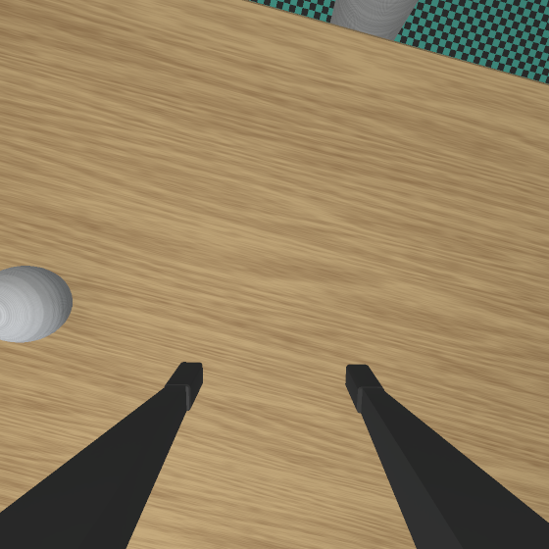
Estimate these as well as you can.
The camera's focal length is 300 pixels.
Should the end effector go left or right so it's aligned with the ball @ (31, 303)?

left

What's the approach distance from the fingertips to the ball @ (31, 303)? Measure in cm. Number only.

2.7

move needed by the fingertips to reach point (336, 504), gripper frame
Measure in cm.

right 4.4, then down 13.0, then forward 6.1

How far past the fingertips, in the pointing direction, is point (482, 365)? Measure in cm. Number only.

5.9

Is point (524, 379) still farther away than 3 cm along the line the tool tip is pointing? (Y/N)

Y.

